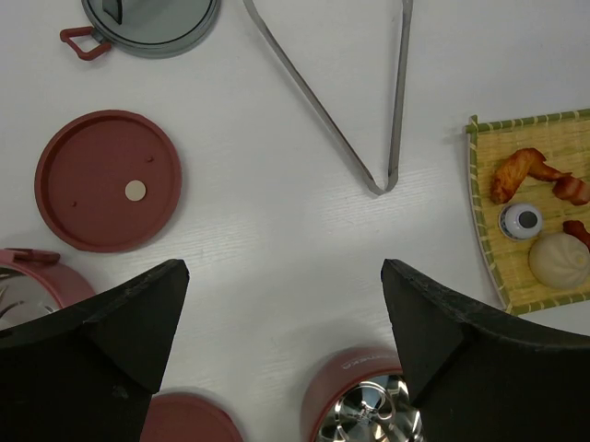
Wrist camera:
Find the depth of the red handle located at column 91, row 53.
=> Around 36.1 cm.
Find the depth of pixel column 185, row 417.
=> Around 35.1 cm.
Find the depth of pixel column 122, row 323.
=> Around 9.5 cm.
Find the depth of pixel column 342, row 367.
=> Around 31.8 cm.
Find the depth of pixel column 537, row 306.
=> Around 37.7 cm.
